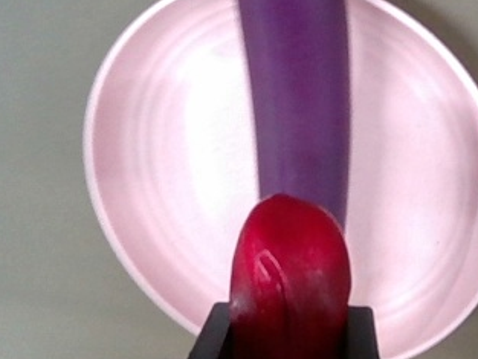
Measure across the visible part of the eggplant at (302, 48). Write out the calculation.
True span ≈ 3.8 cm
Opposite edges: (244, 56), (349, 43)
Span in pixels = √((349 - 244)² + (56 - 43)²) = 106 px
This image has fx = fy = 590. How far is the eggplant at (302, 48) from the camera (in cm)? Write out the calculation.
Distance = focal length × true span / span in pixels = 590 × 3.8 / 106 = 21.2 cm
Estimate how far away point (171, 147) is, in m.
0.29
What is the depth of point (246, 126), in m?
0.28
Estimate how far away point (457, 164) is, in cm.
25.5
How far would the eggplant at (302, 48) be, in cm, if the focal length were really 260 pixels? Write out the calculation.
Distance = focal length × true span / span in pixels = 260 × 3.8 / 106 = 9.3 cm
